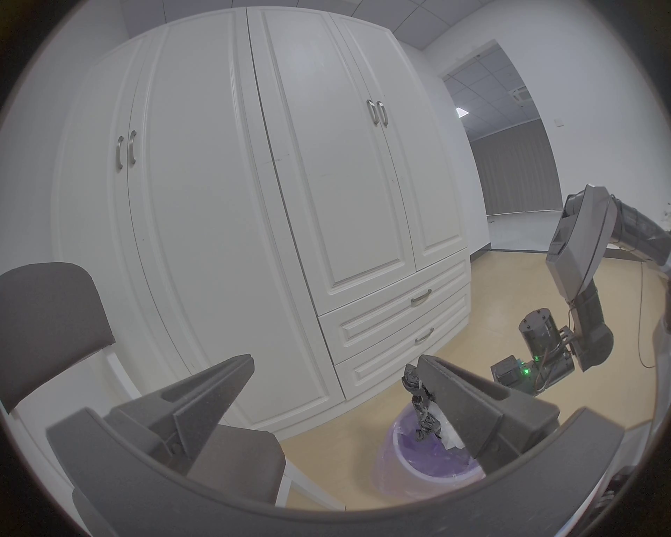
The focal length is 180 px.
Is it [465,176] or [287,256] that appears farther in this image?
[465,176]

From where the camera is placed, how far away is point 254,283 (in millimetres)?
429

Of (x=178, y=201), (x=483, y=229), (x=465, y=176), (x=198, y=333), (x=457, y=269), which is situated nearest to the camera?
(x=178, y=201)

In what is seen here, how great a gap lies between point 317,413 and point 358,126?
983 mm

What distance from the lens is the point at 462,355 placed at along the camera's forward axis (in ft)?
2.22

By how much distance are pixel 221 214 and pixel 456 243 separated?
35.17 inches

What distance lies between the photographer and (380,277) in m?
0.57

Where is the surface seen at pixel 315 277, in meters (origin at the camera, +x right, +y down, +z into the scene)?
(-0.054, 0.023, 0.490)

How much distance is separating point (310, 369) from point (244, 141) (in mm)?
668

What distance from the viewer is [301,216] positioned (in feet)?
1.50

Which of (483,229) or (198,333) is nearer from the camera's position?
(198,333)

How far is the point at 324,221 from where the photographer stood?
0.48 meters

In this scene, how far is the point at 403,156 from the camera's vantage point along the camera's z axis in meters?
0.57

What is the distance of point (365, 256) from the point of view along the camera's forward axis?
1.785ft

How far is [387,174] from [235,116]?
49.2 cm

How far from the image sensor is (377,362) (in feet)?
1.99

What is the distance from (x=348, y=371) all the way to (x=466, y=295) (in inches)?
27.75

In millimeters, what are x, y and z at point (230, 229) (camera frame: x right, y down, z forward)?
(-251, -95, 394)

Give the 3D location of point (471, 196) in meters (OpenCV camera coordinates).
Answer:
(1.487, -0.794, 1.605)

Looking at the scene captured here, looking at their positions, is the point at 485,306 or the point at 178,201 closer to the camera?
the point at 178,201

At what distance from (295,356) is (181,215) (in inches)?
18.91

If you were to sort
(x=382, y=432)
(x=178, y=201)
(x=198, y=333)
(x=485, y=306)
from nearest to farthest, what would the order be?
(x=178, y=201)
(x=198, y=333)
(x=382, y=432)
(x=485, y=306)

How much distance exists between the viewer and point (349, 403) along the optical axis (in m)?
0.59
